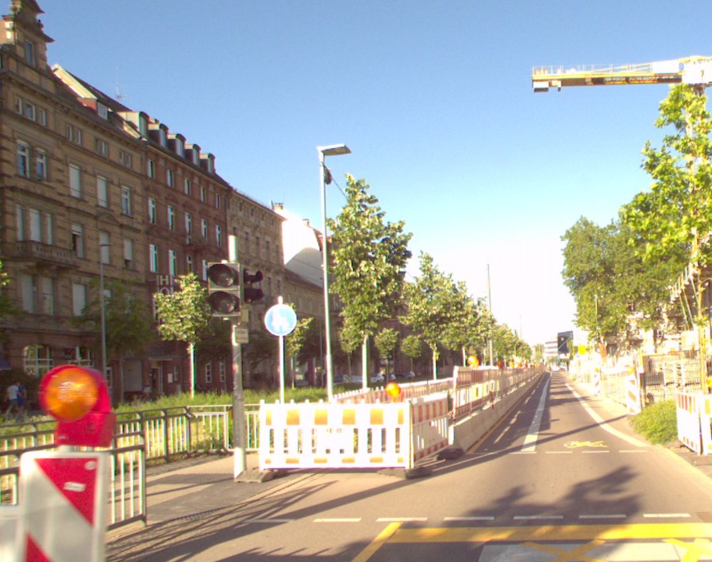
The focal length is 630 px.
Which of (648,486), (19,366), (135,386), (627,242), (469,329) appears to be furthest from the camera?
(135,386)

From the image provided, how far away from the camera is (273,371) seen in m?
71.8

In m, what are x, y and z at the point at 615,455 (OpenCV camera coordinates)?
(4.33, 2.88, 9.78)

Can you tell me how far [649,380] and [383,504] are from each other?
15.7 meters

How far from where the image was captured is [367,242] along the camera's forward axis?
54.8ft

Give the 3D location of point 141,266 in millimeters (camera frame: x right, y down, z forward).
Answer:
(-14401, -722, 53314)

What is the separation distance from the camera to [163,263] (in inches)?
2197

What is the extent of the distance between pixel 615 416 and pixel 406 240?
8321 millimetres

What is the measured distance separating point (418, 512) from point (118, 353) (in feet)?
150

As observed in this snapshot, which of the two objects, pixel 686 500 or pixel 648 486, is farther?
pixel 648 486

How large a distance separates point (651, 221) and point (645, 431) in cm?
464

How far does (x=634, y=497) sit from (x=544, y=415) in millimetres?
13257

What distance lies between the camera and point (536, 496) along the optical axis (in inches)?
275

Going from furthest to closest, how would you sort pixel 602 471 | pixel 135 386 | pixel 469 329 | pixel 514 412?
pixel 135 386 → pixel 469 329 → pixel 514 412 → pixel 602 471

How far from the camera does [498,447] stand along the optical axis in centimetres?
1173

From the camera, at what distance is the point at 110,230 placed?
166ft

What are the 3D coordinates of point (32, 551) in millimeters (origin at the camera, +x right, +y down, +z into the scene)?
(-1182, 1046, 2819)

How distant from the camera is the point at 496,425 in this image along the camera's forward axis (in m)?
16.7

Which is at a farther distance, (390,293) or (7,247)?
(7,247)

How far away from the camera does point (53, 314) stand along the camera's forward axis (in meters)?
44.7

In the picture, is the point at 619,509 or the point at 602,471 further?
the point at 602,471

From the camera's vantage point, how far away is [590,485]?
753 cm

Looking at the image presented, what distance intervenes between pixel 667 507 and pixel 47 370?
4350 cm
